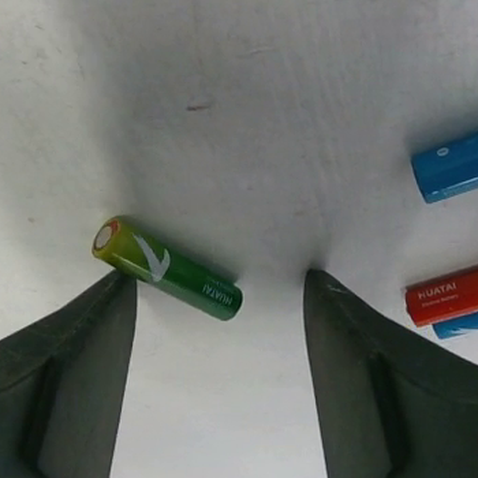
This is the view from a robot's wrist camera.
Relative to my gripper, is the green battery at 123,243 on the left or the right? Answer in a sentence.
To line up with the green battery at 123,243, the gripper must shift left.
